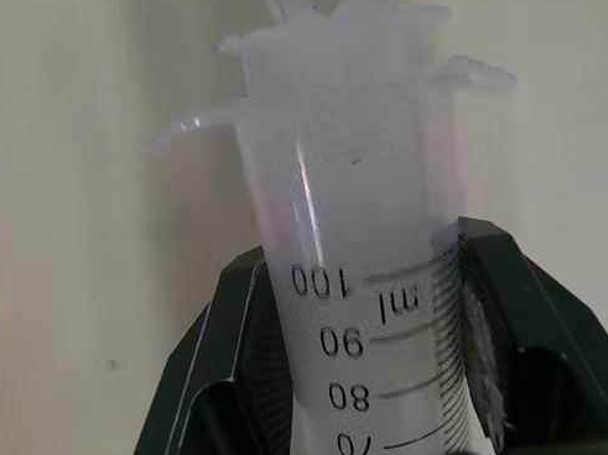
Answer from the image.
Find the real distance, not the image one, between the point at 421,150 and the point at 346,34. In millimeters, please. Format: JSON
=> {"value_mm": 20}
Using depth, how far is the point at 411,94 from the point at 409,360? In millimeters, please. Format: JSON
=> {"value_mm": 40}
How far does the point at 346,34 lie from the point of view of this shot? In millimeters, please. Format: JSON
=> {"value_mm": 67}
Tell me the distance from the viewpoint to the point at 411,94. In millimeters, please. Format: JSON
=> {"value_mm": 69}
